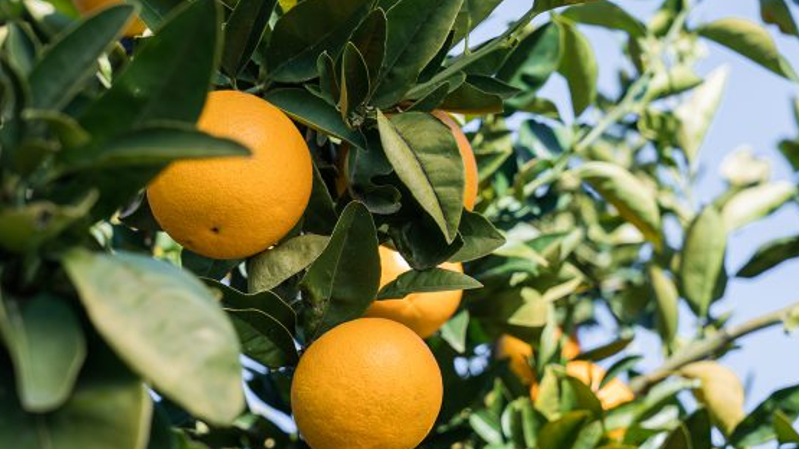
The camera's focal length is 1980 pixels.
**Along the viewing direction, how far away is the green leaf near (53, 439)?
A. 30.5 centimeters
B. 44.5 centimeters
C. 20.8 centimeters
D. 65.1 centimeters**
D.

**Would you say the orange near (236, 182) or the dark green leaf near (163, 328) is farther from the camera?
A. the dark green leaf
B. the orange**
B.

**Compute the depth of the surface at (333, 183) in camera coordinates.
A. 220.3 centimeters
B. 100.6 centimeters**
B.

